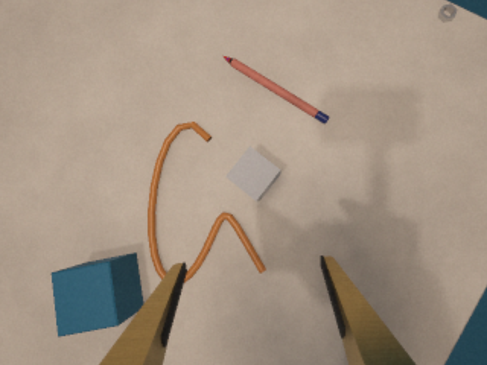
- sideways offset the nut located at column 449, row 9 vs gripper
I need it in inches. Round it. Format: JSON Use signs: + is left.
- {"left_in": -7}
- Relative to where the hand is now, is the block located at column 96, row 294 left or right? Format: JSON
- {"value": "left"}
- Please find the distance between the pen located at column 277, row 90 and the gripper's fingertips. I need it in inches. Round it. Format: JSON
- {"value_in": 7}
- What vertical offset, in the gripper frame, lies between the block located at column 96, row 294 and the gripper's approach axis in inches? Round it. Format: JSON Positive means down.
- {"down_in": 3}
